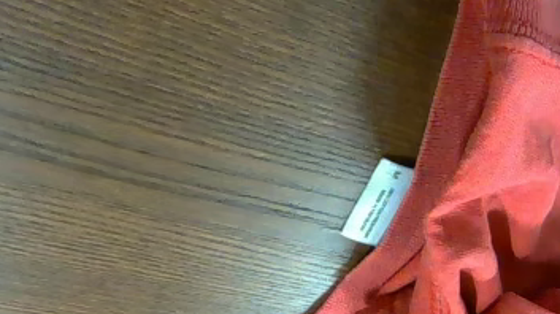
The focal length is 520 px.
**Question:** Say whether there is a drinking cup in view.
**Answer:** No, there isn't

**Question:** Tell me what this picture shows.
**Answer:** A crumpled coral-red piece of fabric with a white tag sticking out from its edge lies on a dark brown wood-grain surface.

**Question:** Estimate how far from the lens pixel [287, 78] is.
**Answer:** 16.1cm

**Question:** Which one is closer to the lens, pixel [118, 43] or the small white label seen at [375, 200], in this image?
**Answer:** Pixel [118, 43]

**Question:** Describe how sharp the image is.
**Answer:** Slightly blurry and grainy

